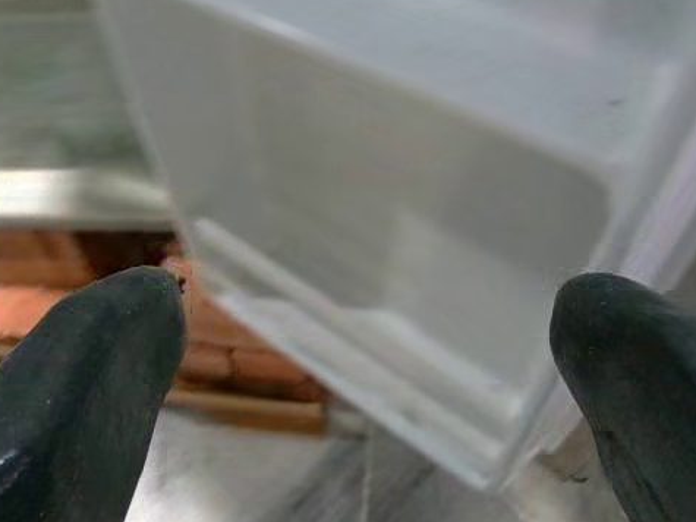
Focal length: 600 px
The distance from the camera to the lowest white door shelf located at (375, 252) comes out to 18.9 inches.
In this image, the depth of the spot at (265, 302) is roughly 20.8 inches.
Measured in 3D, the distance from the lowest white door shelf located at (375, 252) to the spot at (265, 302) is 4.5 inches.
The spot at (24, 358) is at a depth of 2.6 inches.
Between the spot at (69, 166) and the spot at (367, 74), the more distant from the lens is the spot at (69, 166).
